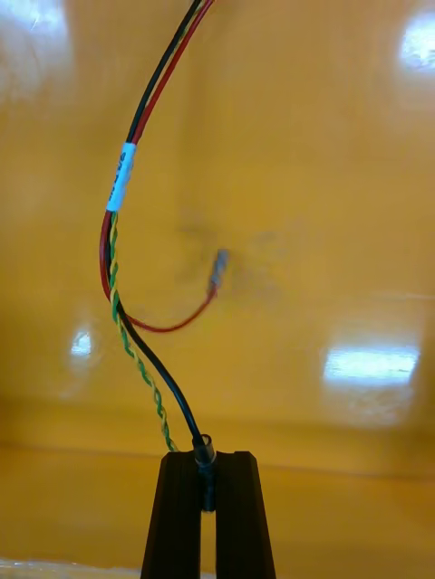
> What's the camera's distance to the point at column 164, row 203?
6.3 inches
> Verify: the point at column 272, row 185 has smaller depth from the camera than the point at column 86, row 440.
yes
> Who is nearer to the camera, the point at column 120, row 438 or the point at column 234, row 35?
the point at column 234, row 35
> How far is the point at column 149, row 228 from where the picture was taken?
6.5 inches
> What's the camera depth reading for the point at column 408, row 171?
5.9 inches
